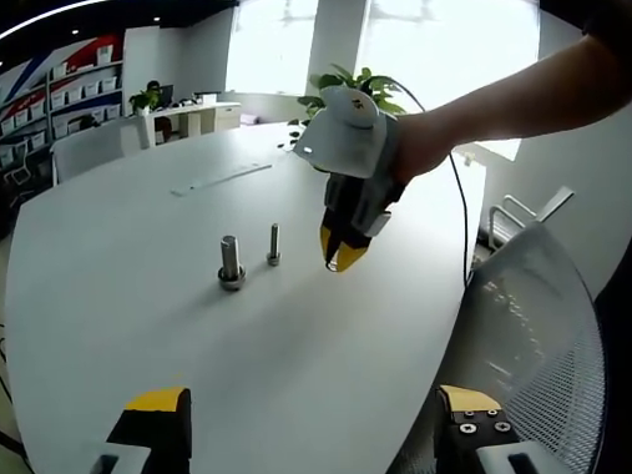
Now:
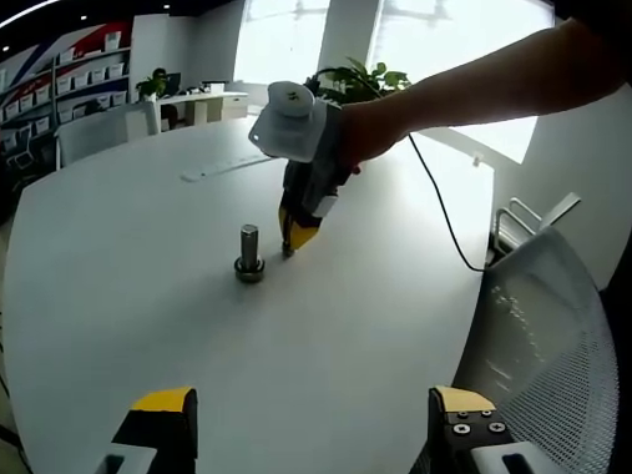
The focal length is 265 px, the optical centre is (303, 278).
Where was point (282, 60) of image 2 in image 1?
[271, 68]
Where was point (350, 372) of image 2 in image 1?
[332, 374]
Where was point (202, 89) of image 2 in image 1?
[194, 100]
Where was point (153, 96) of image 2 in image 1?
[147, 109]
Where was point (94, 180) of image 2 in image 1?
[89, 196]
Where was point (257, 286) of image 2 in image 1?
[242, 294]
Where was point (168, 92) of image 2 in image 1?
[162, 105]
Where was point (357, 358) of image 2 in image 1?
[338, 360]
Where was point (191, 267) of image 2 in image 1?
[181, 279]
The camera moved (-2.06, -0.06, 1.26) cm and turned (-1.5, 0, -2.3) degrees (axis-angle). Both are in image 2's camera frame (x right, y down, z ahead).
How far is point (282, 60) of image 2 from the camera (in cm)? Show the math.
In image 1: (271, 68)
Lens distortion: too large to triangulate
Depth by eye ~ 256.6 cm
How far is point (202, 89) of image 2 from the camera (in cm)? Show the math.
In image 1: (194, 100)
Lens distortion: too large to triangulate
Depth by eye ~ 279.2 cm
